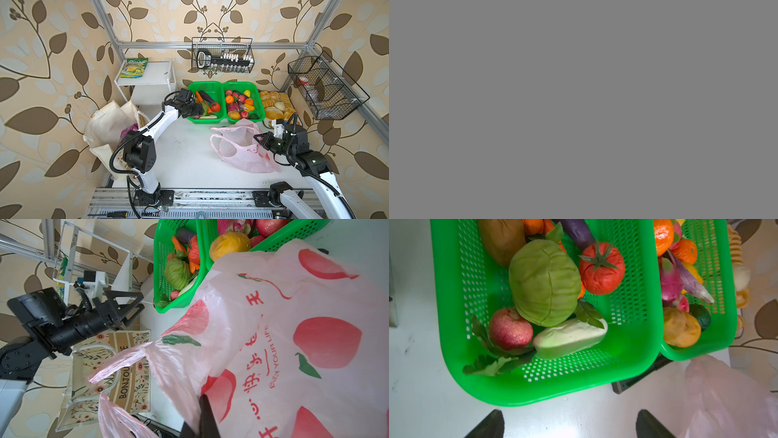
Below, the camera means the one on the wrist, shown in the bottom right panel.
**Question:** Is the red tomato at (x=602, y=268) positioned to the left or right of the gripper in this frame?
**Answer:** Right

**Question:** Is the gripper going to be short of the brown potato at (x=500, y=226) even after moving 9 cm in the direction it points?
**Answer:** Yes

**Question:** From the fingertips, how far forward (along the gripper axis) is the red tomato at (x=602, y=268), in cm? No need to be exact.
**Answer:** 18 cm

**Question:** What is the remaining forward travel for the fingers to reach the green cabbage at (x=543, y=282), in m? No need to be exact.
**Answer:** 0.11 m

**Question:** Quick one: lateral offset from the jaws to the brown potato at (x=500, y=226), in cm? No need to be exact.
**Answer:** Left: 8 cm

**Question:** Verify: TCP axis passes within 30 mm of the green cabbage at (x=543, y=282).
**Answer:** No

